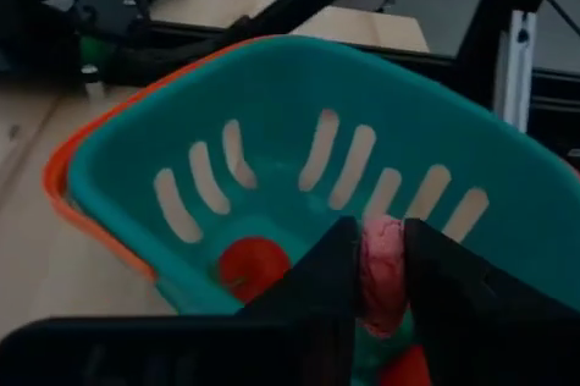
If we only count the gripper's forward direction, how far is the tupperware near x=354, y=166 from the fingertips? Projected onto the approach axis, the distance from the fingertips to the tupperware near x=354, y=166 comes to 6.1 inches.
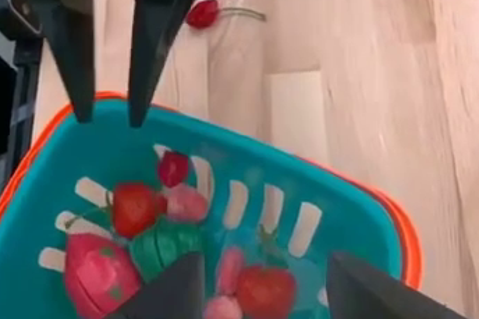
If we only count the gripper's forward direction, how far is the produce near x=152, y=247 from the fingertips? Projected onto the approach axis, the distance from the fingertips to the produce near x=152, y=247 comes to 6.8 inches.
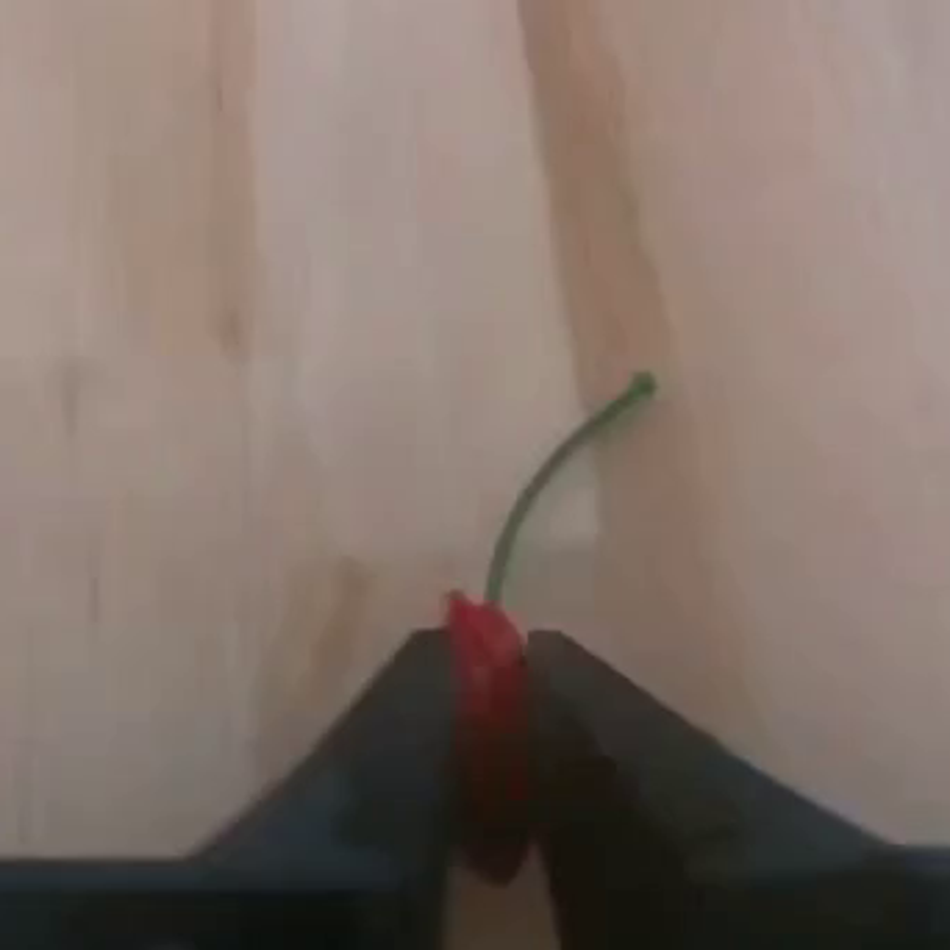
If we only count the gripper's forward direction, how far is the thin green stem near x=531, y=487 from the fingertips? Projected onto the approach axis, the distance from the fingertips to the thin green stem near x=531, y=487 comes to 0.8 inches.
